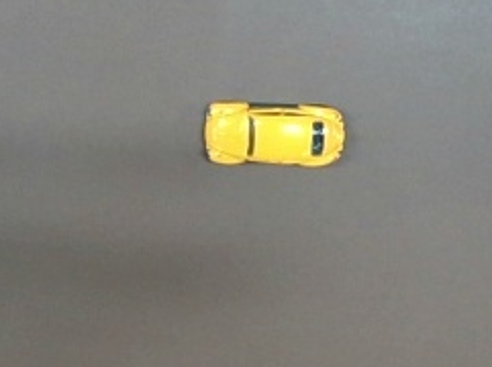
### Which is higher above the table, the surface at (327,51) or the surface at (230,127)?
The surface at (230,127)

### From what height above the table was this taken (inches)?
24.0 inches

